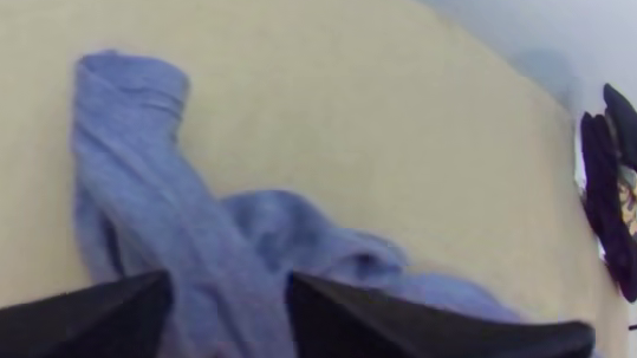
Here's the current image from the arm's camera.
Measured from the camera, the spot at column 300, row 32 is 12 inches away.
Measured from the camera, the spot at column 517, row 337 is 2 inches away.
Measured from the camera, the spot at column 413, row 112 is 14 inches away.
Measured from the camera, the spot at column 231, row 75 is 10 inches away.
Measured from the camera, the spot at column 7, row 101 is 7 inches away.
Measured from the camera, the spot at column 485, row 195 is 15 inches away.
